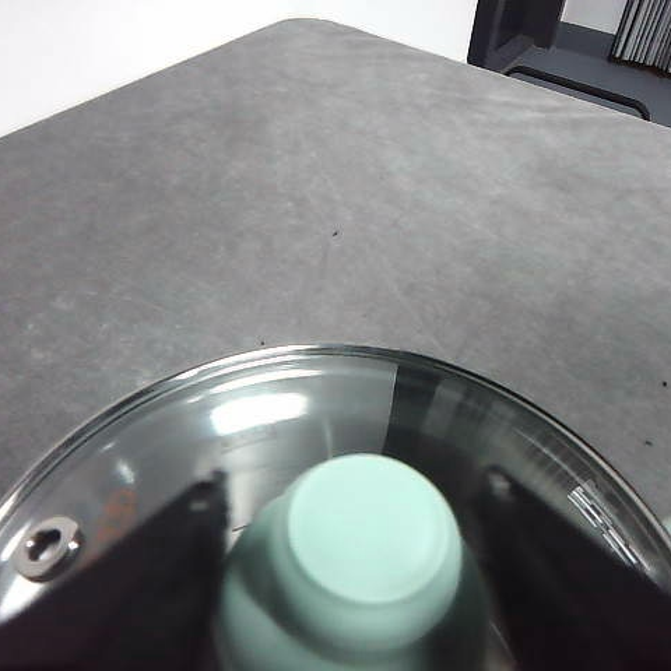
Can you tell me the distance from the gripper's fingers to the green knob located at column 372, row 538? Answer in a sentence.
Measured at the fingertips, my distance to the green knob located at column 372, row 538 is 1.2 inches.
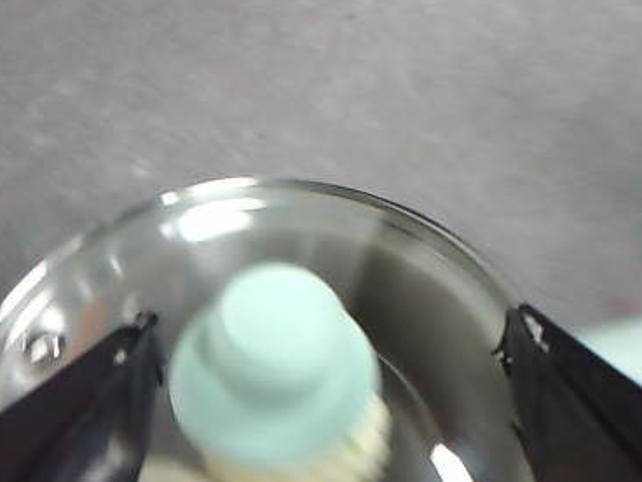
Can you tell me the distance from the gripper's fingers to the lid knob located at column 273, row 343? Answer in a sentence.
Measured at the fingertips, my distance to the lid knob located at column 273, row 343 is 2.1 inches.
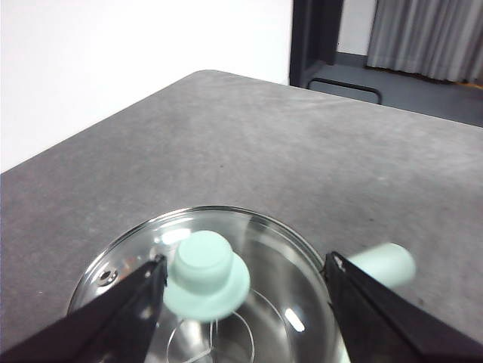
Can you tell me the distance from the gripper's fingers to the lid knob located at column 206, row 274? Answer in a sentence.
Measured at the fingertips, my distance to the lid knob located at column 206, row 274 is 2.2 inches.
